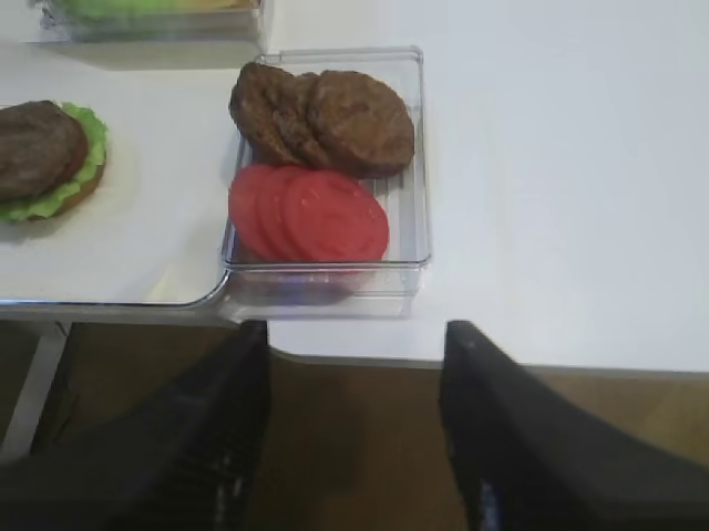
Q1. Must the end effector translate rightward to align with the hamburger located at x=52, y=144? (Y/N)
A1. N

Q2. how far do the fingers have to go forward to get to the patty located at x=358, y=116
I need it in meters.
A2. around 0.306 meters

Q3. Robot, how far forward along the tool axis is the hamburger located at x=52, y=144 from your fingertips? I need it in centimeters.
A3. around 29.7 centimeters

